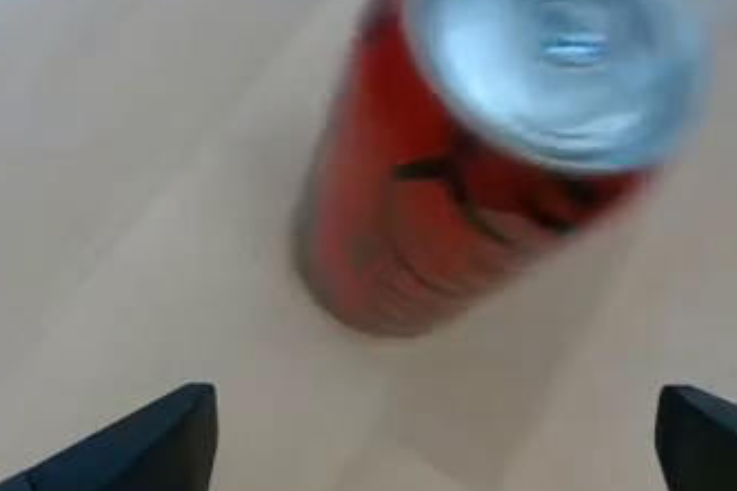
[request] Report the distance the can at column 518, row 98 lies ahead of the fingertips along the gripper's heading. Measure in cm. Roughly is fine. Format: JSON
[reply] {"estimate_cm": 3}
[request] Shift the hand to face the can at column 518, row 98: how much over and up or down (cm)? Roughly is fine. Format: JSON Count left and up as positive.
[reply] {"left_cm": -2, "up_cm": 4}
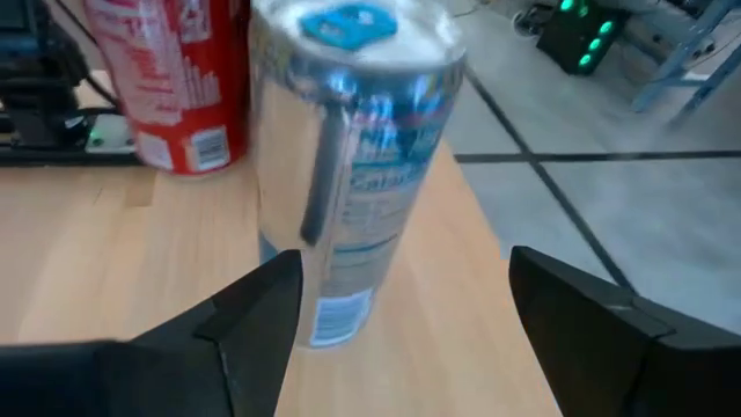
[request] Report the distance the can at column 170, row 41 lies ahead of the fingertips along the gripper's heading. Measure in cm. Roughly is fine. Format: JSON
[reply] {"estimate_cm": 8}
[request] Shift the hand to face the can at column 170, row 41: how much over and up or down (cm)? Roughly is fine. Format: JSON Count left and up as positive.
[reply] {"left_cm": 10, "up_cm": 7}
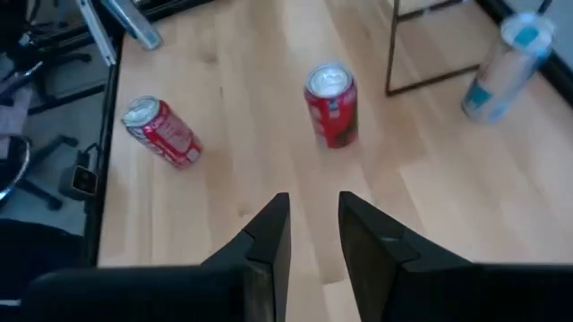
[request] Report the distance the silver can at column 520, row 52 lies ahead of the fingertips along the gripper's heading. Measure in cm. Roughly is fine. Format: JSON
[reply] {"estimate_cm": 22}
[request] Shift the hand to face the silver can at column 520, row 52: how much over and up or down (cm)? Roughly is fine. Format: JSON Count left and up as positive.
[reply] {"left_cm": -23, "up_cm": 6}
